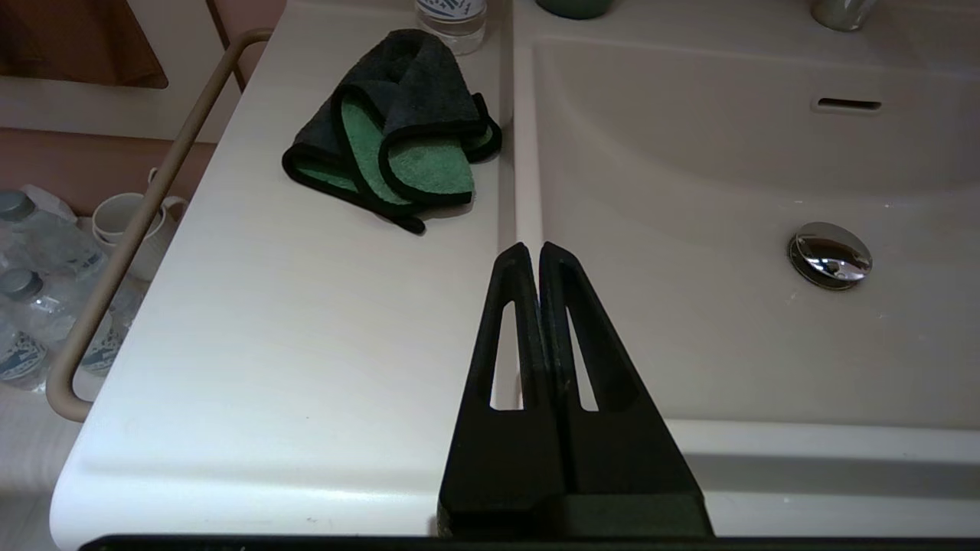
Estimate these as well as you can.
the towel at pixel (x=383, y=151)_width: 12.8 centimeters
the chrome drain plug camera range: 43.6 centimeters
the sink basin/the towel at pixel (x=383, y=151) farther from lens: the sink basin
